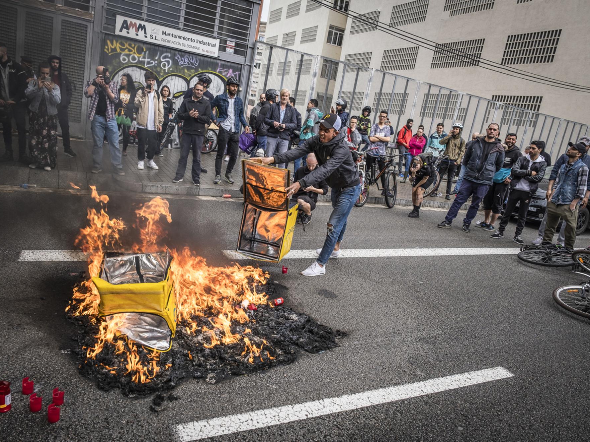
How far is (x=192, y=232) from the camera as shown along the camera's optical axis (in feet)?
19.6

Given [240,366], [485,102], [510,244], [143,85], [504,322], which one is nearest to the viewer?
[240,366]

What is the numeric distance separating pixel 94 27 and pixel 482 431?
12.0 meters

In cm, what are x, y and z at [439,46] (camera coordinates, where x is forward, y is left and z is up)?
(2807, -961, 1163)

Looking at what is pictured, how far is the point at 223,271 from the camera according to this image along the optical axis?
4.80 meters

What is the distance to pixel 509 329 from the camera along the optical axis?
4.78 meters

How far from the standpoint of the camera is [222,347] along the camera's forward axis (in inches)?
133

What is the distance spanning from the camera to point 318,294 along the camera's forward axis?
485 centimetres

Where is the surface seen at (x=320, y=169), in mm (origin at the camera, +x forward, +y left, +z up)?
(4993, -298, 615)

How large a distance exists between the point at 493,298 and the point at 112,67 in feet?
35.7

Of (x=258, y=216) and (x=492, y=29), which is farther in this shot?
(x=492, y=29)

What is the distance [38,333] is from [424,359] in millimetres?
3276

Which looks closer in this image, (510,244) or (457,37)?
(510,244)

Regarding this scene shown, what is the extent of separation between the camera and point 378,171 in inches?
450

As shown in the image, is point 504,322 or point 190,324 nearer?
point 190,324

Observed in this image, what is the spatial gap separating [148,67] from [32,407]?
36.7 ft

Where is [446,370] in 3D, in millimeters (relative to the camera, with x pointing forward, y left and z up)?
(3719, -1331, -1317)

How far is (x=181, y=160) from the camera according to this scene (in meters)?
8.65

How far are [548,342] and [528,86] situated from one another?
22.7 metres

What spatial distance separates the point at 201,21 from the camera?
39.8 feet

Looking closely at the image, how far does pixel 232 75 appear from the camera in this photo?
12.9m

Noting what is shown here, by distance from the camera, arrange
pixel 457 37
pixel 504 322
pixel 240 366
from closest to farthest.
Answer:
pixel 240 366 < pixel 504 322 < pixel 457 37

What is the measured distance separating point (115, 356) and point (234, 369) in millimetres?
877
